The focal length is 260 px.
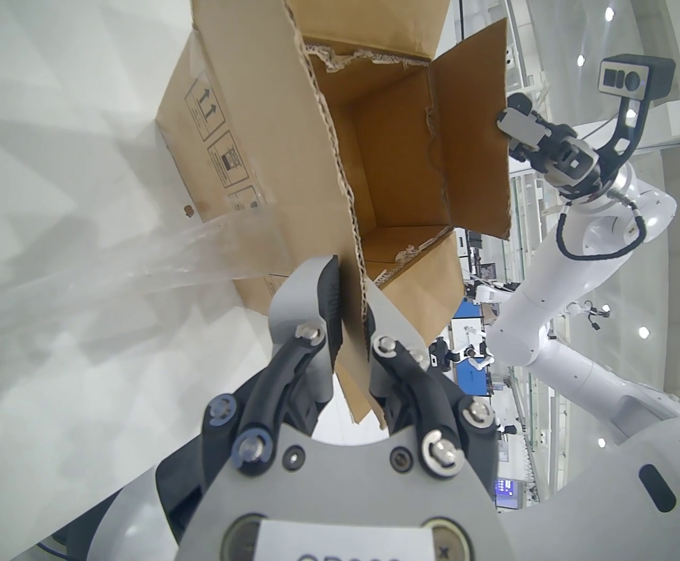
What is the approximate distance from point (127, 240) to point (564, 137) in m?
0.436

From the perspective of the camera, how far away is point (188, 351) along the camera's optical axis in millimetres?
270

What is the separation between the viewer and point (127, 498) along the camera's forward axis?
43.8 centimetres

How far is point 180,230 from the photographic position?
0.262m

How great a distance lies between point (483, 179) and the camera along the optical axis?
316 mm

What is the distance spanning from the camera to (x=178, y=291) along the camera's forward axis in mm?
261

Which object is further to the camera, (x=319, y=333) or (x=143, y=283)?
(x=143, y=283)

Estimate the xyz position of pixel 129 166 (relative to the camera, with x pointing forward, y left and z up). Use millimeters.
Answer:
(226, 204, 107)

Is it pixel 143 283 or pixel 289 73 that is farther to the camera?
pixel 143 283

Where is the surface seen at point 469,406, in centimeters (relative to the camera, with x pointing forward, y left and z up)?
(6.5, -3.2, -3.3)

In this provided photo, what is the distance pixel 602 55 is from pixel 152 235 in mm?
7649

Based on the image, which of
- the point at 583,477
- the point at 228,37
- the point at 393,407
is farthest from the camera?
the point at 583,477

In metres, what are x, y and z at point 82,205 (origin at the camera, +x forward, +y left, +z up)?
(0.195, 0.218, 0.062)

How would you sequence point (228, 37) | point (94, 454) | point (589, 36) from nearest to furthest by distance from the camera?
point (228, 37)
point (94, 454)
point (589, 36)

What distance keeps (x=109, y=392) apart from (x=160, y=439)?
68 millimetres

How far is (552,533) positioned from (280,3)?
582mm

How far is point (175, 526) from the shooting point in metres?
0.498

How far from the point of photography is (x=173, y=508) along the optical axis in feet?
1.702

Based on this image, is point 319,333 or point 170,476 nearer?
point 319,333

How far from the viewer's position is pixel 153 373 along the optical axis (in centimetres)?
23.7

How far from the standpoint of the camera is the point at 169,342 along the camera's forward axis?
0.829ft

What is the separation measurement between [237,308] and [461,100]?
380mm

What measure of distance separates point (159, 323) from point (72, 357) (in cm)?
6.9
